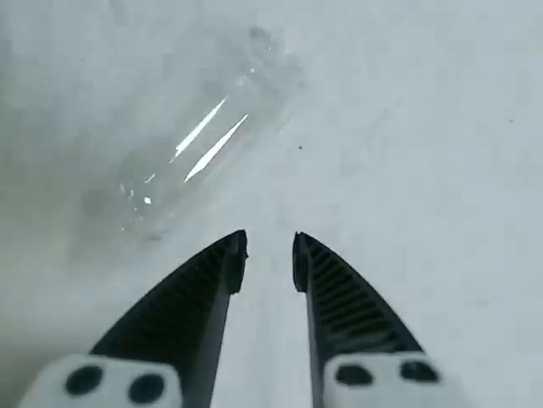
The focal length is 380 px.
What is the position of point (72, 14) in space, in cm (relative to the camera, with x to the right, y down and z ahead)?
(-8.9, -8.4, 17.4)

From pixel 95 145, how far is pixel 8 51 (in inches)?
2.21

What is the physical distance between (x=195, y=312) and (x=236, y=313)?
0.089 m

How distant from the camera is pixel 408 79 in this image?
198 mm

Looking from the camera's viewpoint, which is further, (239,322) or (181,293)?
(239,322)

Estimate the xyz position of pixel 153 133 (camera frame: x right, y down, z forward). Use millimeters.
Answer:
(-54, -32, 177)

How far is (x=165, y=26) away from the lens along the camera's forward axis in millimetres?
179

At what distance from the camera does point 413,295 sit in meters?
0.195

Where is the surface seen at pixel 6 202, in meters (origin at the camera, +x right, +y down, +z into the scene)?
(-0.115, -0.001, 0.169)

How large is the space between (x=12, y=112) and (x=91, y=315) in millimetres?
95

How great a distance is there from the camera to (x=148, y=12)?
17.8cm

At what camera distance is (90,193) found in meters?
0.173

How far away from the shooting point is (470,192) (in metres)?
0.200

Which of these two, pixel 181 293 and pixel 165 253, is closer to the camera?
pixel 181 293

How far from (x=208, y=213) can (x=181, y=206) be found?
0.042ft

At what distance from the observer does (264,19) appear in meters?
0.186

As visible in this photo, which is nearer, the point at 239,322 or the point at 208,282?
the point at 208,282

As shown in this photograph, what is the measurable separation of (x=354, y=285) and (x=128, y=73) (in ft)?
0.454

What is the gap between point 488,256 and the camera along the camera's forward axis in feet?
0.652

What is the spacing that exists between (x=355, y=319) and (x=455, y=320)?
0.129 meters

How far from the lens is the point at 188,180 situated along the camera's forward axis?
0.179 metres
